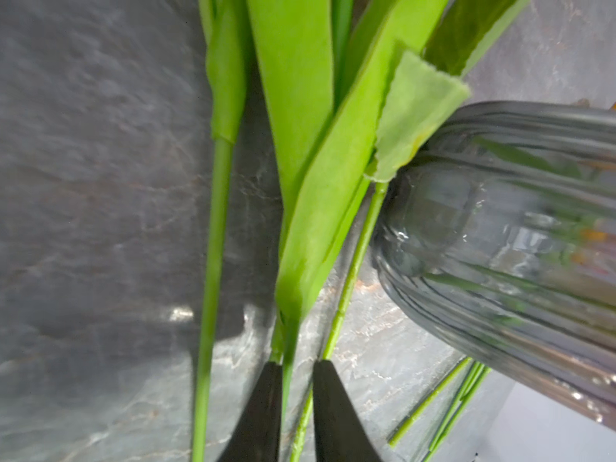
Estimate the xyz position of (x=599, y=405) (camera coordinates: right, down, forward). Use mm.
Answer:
(88, 49, 84)

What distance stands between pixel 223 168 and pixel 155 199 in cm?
2.0

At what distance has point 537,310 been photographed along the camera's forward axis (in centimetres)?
8.5

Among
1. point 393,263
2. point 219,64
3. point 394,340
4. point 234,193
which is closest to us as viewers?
point 219,64

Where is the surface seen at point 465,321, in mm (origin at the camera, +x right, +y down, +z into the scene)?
(59, 32, 101)

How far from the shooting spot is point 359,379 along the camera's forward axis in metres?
0.17

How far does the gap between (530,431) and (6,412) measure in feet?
2.62

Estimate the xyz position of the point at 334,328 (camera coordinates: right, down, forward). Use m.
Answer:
(0.013, 0.045, 0.128)

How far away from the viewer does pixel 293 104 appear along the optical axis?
57 mm

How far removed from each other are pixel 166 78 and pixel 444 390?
1.128ft

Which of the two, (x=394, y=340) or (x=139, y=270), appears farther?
(x=394, y=340)

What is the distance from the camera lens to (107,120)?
0.192ft

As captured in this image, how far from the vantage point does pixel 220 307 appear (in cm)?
9.3

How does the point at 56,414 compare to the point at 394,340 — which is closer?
the point at 56,414

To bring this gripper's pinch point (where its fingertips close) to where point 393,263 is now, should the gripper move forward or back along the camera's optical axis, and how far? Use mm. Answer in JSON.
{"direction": "forward", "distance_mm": 19}

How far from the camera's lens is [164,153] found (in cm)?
6.8

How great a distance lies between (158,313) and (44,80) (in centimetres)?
6.2

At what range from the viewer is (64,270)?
63mm

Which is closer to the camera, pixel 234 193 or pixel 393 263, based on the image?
pixel 234 193

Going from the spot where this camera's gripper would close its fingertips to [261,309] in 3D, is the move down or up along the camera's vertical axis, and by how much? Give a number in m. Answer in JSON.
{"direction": "up", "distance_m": 0.020}

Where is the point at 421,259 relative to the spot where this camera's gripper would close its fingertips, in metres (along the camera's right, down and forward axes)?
(0.050, -0.039, 0.010)

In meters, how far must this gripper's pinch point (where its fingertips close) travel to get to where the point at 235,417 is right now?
0.04

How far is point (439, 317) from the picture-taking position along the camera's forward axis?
10.9cm

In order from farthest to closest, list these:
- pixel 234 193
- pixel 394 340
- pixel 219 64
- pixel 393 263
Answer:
pixel 394 340, pixel 393 263, pixel 234 193, pixel 219 64

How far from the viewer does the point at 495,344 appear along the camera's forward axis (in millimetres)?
98

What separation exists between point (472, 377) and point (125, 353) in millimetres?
368

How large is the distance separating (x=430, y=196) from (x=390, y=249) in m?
0.03
